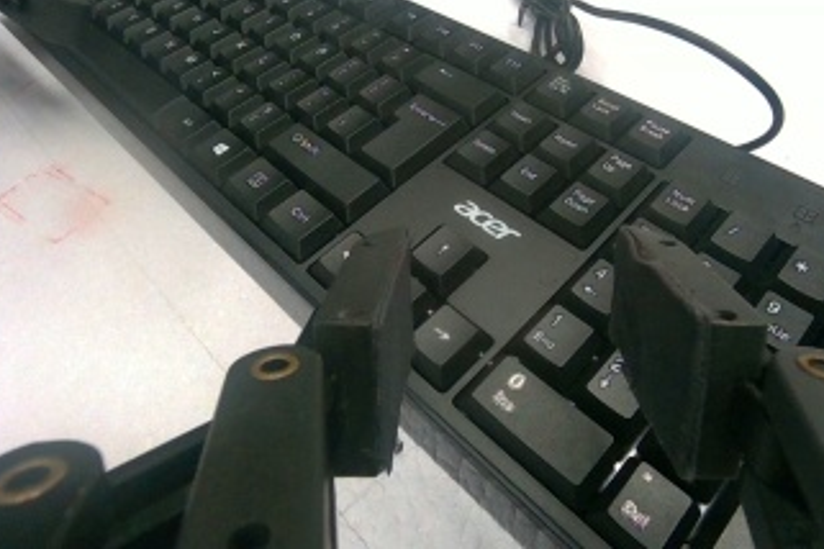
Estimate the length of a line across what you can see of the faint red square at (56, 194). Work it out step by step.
Physical size ≈ 2.6 cm
Endpoints: (32, 229), (70, 174)
Size in pixels = √((70 - 32)² + (229 - 174)²) = 67 px
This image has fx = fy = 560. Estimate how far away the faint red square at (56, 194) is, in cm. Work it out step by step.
Distance = focal length · physical size / size in pixels = 560 · 2.6 / 67 = 21.7 cm
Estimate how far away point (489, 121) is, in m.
0.20
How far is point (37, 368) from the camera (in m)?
0.16
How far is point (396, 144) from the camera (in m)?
0.19
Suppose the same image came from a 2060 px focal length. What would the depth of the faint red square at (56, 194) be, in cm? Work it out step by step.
Distance = focal length · physical size / size in pixels = 2060 · 2.6 / 67 = 79.9 cm
